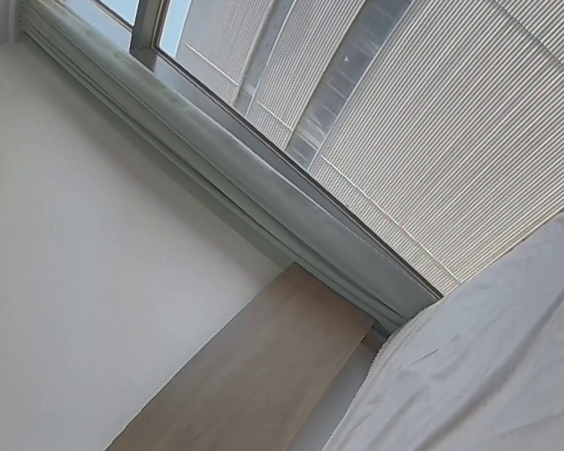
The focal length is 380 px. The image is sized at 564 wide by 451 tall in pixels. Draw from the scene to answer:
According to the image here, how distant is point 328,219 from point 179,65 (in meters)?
0.971

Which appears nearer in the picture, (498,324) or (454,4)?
(498,324)

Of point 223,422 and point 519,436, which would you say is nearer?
point 519,436

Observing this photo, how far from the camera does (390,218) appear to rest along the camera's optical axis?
4.242 feet

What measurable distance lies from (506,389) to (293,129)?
119.5 cm

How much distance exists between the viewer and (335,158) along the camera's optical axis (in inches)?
53.58

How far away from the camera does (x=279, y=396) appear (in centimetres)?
111.5

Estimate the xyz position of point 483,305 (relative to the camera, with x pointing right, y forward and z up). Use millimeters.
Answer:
(453, 769, -170)

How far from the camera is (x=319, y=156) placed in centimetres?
140.2

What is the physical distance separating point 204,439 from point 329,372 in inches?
18.15

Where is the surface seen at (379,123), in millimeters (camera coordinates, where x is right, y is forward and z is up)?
(289, 1192, 327)

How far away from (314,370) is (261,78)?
3.443 ft

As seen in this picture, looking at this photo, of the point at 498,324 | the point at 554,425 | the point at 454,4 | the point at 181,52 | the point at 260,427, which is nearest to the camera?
the point at 554,425

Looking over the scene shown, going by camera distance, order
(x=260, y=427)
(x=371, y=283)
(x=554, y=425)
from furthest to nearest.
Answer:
(x=371, y=283) → (x=260, y=427) → (x=554, y=425)

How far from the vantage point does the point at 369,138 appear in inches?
48.65

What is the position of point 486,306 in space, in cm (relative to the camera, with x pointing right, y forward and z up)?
(44.6, 74.3, -16.7)

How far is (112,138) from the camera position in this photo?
1.728m

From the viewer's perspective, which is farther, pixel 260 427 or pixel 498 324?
pixel 260 427

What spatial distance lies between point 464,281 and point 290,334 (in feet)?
2.041

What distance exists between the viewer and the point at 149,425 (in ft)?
3.244

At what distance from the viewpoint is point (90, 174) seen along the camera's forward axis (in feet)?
5.159

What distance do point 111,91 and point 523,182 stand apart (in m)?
1.578

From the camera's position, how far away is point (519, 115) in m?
0.882
